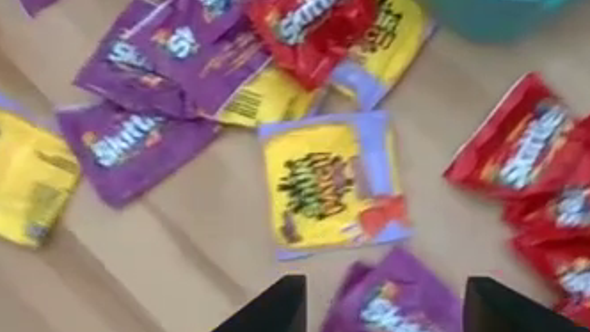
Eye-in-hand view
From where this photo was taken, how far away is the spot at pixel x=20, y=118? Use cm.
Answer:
Roughly 37.2 cm.
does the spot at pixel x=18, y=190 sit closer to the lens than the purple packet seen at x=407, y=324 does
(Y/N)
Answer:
N
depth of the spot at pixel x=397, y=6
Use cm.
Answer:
It's 35.3 cm away.
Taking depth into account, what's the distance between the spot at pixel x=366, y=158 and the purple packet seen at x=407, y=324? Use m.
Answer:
~0.097 m
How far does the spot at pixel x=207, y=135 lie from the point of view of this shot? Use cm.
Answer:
Around 35.6 cm.
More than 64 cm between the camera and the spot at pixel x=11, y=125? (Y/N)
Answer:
N
